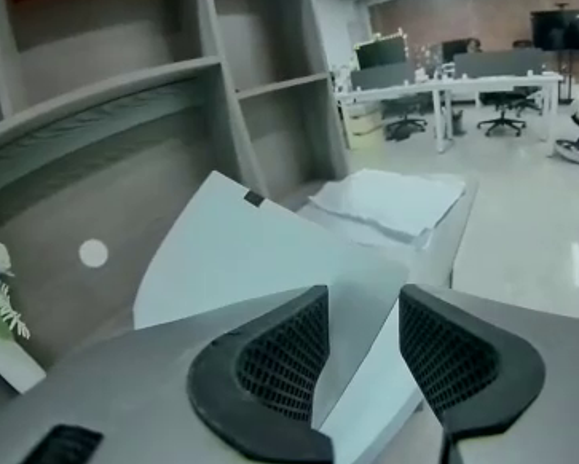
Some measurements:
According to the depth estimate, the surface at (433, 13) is 289 centimeters from the camera.
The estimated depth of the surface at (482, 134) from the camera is 210 centimeters.
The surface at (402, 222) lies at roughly 39 centimeters from the camera.
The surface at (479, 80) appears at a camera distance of 138 centimeters.
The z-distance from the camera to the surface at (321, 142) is 61 centimeters.
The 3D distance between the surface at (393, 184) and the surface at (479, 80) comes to 201 centimeters.
